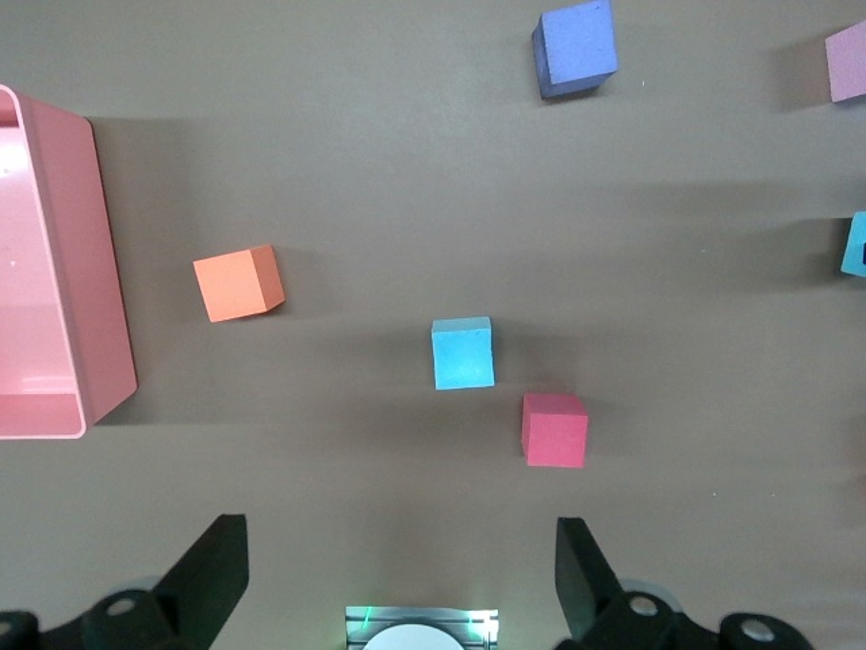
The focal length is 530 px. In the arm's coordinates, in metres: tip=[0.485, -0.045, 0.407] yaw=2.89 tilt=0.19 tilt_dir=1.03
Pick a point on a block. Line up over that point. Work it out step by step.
Block: pixel (573, 37)
Going straight down, the gripper lands at: (447, 287)
Error right in the picture ≈ 0.113 m
Error up in the picture ≈ 0.226 m
Picture right, in the arm's axes = (cos(yaw), sin(yaw)) = (cos(2.89), sin(2.89)) = (-0.969, 0.249)
Picture up, in the arm's axes = (-sin(yaw), cos(yaw)) = (-0.249, -0.969)
Move = error right × picture right + error up × picture up = 0.113 × (-0.969, 0.249) + 0.226 × (-0.249, -0.969) = (-0.166, -0.191) m
Target = tip + move = (0.485, -0.045) + (-0.166, -0.191) = (0.319, -0.236) m
Distance to move = √((-0.166)² + (-0.191)²) = 0.253 m
Lined up before the move (within 0.02 m)? 0.253 ≥ 0.02, so no
